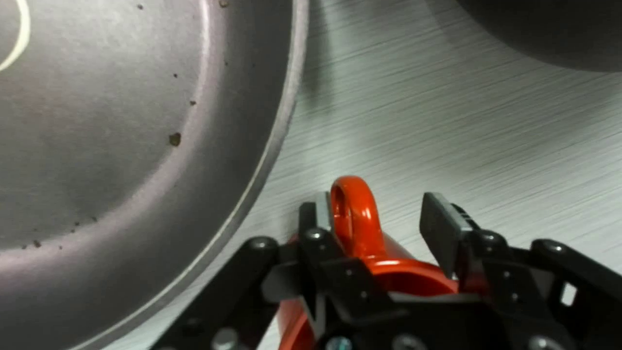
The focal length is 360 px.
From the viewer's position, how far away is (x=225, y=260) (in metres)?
0.21

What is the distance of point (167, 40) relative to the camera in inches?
7.04

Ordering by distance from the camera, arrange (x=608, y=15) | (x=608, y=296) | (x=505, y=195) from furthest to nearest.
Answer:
(x=505, y=195) → (x=608, y=15) → (x=608, y=296)

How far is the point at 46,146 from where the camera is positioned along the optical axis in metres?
0.18

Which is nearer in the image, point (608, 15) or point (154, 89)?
point (608, 15)

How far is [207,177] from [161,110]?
4.4cm

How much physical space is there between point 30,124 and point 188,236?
98 millimetres

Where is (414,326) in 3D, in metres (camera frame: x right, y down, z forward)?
(0.022, 0.032, 0.076)

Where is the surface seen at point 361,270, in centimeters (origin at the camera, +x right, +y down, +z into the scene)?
(1.4, 2.6, 9.8)

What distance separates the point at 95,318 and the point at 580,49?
236 mm

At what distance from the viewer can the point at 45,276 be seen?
17.9cm

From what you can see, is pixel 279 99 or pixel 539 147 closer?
pixel 279 99

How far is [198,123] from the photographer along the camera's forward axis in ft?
0.61

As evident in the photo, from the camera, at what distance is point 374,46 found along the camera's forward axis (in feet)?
0.66

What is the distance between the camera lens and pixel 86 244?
18.5cm

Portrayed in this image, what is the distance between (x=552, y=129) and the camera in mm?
229

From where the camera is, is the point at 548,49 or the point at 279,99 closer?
the point at 279,99

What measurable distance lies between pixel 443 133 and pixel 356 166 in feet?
0.19

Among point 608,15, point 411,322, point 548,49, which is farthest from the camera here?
point 548,49

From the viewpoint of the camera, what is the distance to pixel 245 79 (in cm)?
17.2

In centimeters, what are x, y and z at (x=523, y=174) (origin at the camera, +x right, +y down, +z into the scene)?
(13.8, -0.1, 23.2)

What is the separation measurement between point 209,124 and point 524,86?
0.19m

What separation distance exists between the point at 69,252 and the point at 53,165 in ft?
0.15
